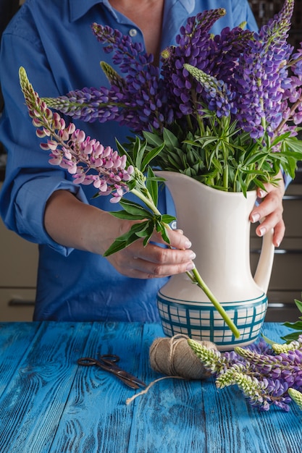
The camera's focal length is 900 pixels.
**What is the maximum extent of the ball of twine? Answer in meters. Answer in a sentence.**
Based on the photo, the length of the ball of twine is estimated at 0.09 m.

**Determine the physical width of the white ceramic pitcher. Answer in meters. Answer in a sentence.**
The white ceramic pitcher has a width of 0.17 m.

